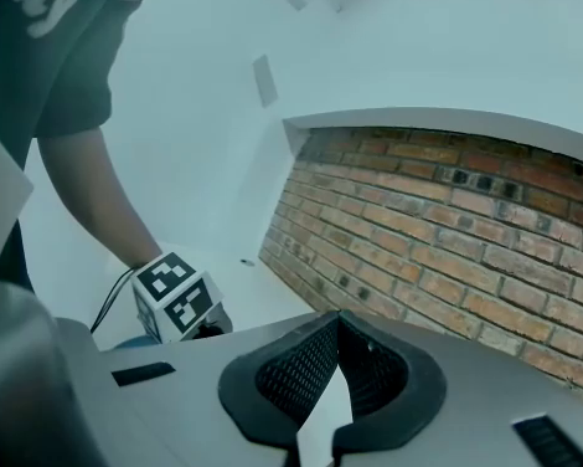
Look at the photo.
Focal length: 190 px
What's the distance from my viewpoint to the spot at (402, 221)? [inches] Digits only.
17.6
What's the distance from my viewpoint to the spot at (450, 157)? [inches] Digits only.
14.1
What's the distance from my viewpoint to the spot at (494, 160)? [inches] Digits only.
10.7
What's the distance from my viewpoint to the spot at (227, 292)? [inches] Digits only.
23.1
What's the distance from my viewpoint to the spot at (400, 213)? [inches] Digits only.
18.0
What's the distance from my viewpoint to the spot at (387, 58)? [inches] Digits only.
13.3
